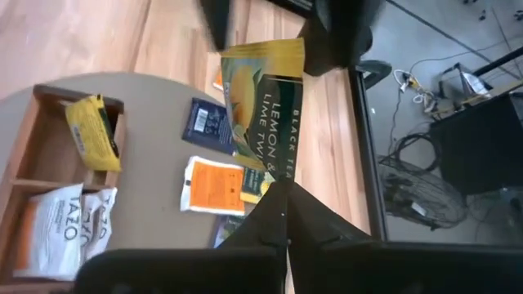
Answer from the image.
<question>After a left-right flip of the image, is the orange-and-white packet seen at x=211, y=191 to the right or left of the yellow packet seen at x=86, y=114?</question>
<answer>left</answer>
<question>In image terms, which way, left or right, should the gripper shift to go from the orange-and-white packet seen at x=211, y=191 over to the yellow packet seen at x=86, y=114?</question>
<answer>left</answer>
